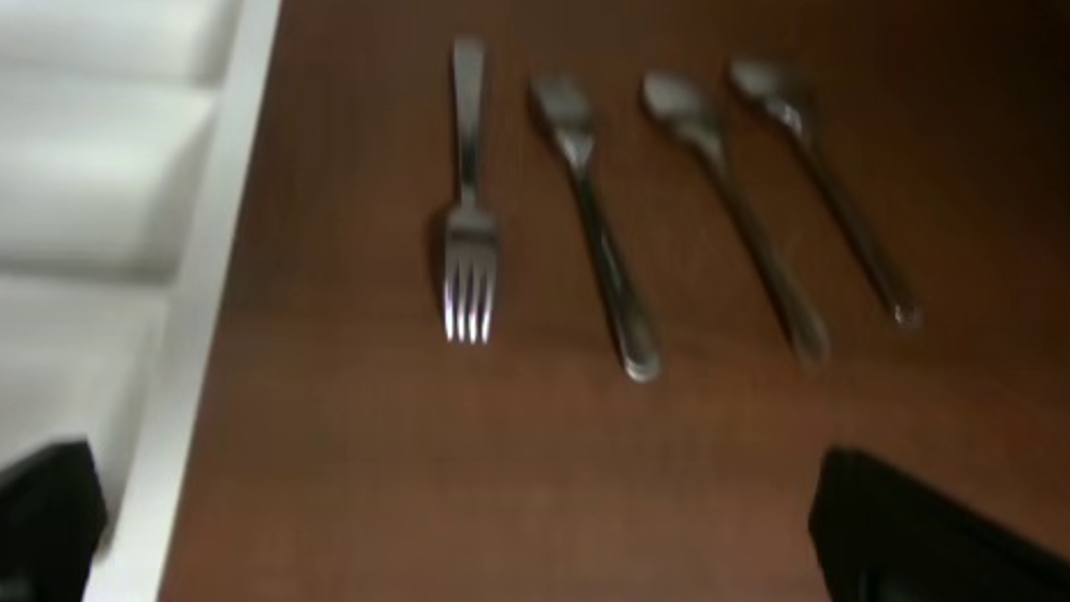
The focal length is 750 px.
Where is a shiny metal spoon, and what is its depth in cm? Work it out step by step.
Location: (676, 102)
Opposite edges: (659, 72), (830, 353)
Span in pixels = √((830 − 659)² + (353 − 72)²) = 329 px
True span ≈ 18.8 cm
Distance from the camera = focal length × true span / span in pixels = 750 × 18.8 / 329 = 42.9 cm
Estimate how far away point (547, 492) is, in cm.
32.1
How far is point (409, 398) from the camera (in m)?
0.333
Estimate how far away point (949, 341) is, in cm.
39.3
